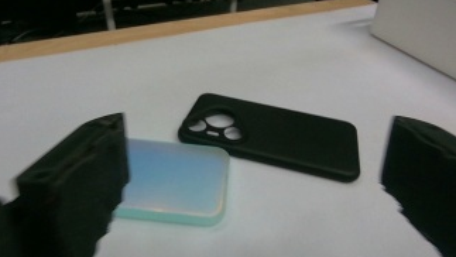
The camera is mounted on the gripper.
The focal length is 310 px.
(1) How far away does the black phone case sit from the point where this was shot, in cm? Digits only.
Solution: 28.4
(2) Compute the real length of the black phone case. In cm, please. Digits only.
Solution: 16.3
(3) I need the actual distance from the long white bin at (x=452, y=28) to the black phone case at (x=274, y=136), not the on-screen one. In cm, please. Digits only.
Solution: 29.6
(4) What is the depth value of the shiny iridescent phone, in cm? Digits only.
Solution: 23.9
